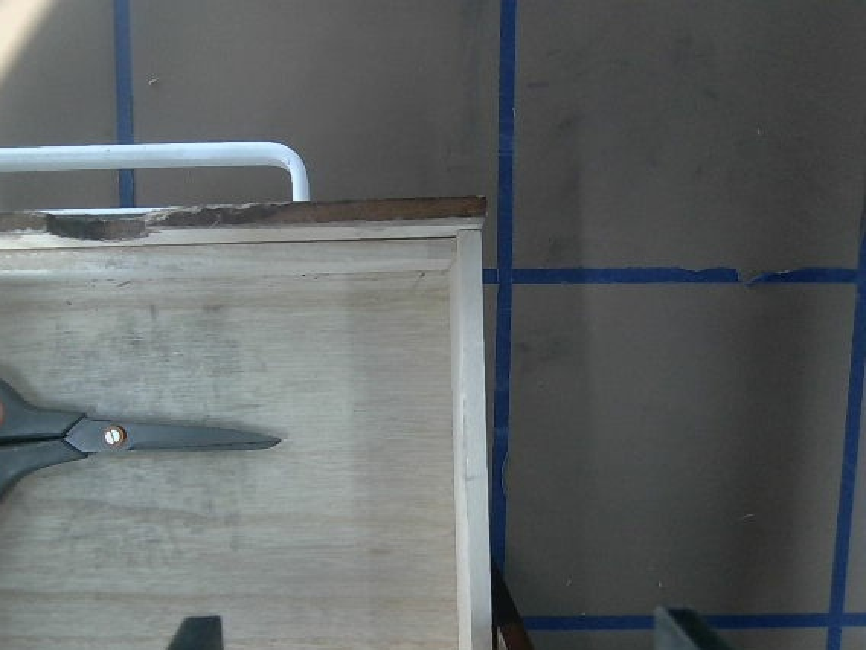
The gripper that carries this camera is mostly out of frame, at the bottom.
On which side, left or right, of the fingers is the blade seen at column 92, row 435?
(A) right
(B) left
(B)
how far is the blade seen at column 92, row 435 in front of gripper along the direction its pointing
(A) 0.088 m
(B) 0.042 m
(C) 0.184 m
(C)
